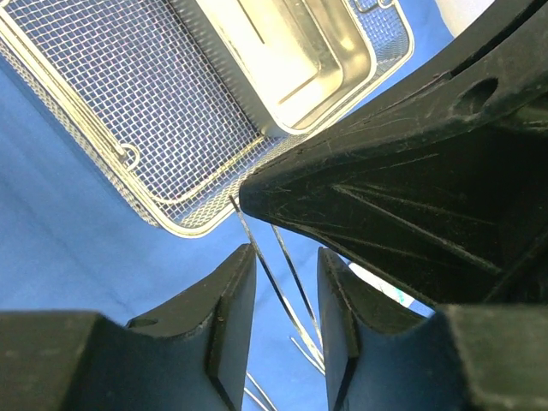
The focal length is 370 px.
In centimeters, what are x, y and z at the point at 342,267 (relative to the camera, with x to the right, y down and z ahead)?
(2.1, 1.9, 11.4)

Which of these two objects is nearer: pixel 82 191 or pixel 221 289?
pixel 221 289

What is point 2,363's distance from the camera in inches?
1.27

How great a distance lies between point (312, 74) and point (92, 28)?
0.214 m

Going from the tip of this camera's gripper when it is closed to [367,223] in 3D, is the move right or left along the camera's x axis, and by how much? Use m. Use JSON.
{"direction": "right", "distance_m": 0.023}

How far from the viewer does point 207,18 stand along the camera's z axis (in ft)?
0.974

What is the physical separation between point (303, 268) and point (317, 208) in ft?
0.914

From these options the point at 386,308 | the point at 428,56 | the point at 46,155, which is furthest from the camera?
the point at 428,56

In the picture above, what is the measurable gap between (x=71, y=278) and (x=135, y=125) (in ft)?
0.416

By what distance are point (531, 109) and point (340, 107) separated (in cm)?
29.6

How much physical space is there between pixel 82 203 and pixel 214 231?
0.352 feet

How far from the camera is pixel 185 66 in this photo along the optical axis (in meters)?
0.331

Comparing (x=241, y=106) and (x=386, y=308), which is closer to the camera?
(x=386, y=308)

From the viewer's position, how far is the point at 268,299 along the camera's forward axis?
0.357 metres

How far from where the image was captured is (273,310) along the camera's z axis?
0.359 metres

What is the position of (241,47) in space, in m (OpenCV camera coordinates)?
(-0.031, -0.151, 0.355)

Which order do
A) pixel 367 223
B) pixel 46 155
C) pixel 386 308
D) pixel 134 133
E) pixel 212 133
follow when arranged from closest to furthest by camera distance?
pixel 386 308
pixel 367 223
pixel 46 155
pixel 134 133
pixel 212 133

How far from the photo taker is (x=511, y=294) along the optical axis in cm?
8.8

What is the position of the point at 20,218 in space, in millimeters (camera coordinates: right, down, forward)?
(-175, 9, 261)

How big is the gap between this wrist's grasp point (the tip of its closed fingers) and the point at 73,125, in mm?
163

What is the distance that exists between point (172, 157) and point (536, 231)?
0.285m

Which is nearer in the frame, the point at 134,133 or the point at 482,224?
the point at 482,224

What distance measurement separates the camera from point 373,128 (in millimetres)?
90

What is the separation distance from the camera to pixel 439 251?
0.105 metres

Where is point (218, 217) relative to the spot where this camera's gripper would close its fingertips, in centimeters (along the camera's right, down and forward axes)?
(-4.3, -1.0, 11.6)

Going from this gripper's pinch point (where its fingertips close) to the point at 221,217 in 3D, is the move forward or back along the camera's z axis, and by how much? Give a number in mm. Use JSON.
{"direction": "forward", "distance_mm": 118}

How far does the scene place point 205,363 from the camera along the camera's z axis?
6.1 centimetres
